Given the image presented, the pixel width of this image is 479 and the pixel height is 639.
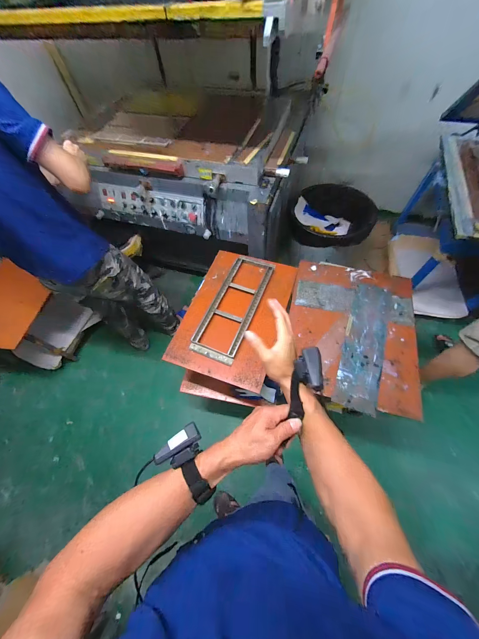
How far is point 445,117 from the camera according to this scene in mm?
1172

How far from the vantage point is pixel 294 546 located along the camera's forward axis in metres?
0.347

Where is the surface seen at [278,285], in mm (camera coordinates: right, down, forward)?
(190, -166, 1118)

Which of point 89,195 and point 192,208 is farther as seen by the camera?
point 89,195

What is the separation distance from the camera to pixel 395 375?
86.5 cm

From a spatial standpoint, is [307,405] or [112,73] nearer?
[307,405]

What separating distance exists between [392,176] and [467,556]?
2427 millimetres

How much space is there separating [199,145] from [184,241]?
0.807 m

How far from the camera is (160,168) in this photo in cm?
104.8

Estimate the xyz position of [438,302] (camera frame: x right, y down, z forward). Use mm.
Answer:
(1358, -117, 1562)

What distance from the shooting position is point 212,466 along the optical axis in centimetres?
32.2

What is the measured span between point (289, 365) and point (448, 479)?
1.551 meters

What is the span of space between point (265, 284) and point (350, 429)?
3.820 ft

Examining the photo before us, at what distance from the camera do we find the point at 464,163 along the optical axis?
3.440ft

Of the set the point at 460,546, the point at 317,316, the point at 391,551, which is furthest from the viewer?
the point at 460,546

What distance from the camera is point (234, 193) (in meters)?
1.050

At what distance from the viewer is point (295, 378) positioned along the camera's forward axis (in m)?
0.393

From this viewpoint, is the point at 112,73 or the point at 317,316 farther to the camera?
the point at 112,73

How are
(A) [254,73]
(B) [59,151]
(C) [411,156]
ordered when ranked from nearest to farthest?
(B) [59,151] < (A) [254,73] < (C) [411,156]

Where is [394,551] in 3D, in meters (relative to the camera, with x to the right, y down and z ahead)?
(0.189, 0.283, 0.280)

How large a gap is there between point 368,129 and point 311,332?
1810 millimetres

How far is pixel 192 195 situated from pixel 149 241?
0.686 metres

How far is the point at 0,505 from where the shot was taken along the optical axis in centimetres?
122.4
